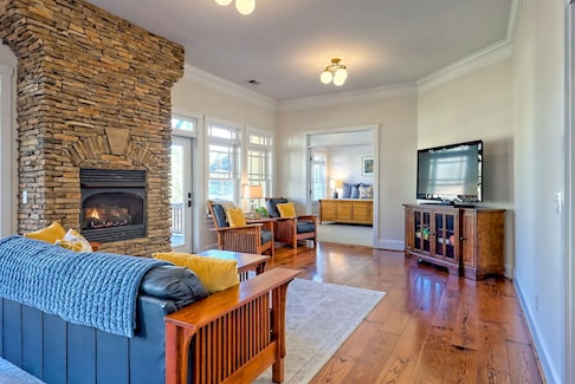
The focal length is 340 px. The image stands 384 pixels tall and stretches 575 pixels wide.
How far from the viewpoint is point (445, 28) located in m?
3.99

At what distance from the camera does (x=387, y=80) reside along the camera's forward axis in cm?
592

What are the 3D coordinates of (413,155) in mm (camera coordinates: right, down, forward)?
(2185, -645, 6085)

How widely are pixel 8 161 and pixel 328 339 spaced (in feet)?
10.9

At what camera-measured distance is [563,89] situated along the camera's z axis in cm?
163

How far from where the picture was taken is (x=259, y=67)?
5.20 m

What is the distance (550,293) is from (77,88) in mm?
4161

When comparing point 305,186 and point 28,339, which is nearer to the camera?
point 28,339

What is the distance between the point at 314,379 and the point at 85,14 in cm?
384

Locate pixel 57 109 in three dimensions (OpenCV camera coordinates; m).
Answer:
(-2.16, -0.78, 3.10)

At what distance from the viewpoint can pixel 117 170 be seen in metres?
3.77

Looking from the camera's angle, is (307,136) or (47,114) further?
(307,136)

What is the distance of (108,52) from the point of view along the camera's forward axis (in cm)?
356

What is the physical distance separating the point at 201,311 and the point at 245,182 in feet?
16.9

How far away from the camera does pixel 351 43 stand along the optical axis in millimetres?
4327

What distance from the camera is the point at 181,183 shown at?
17.5 ft

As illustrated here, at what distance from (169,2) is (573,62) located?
10.7ft

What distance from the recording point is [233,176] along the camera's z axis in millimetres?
6340

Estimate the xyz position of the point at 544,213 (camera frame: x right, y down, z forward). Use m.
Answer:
(1.69, 0.14, 2.35)

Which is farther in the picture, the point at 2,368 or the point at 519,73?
the point at 519,73

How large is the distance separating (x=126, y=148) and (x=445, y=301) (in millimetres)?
3764

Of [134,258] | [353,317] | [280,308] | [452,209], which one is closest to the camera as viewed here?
[134,258]

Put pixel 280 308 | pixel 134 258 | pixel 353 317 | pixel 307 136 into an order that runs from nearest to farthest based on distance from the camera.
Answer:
pixel 134 258 < pixel 280 308 < pixel 353 317 < pixel 307 136
